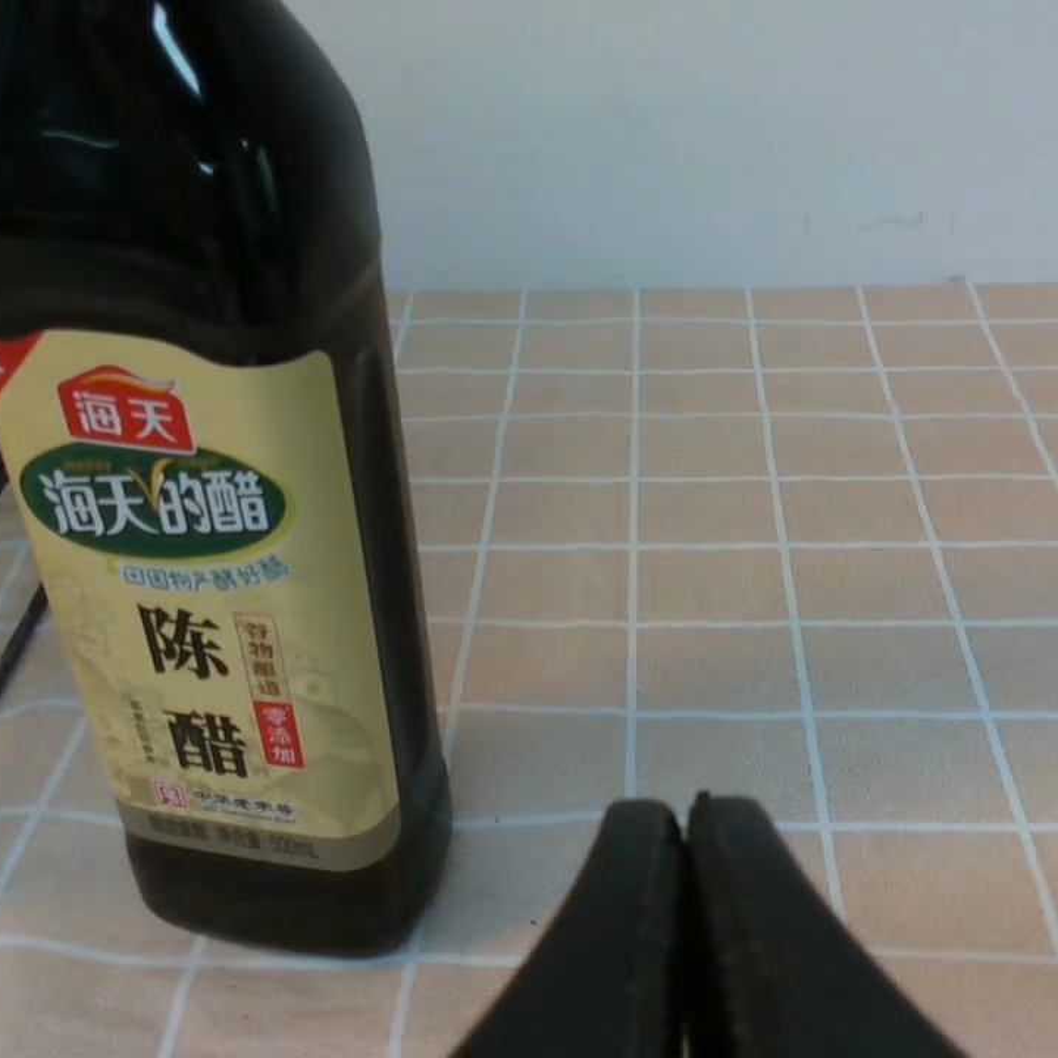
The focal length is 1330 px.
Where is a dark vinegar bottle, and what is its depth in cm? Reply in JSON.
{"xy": [146, 196], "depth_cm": 19.8}
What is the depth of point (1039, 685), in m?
0.373
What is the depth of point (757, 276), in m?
0.590
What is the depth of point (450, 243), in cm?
58.2
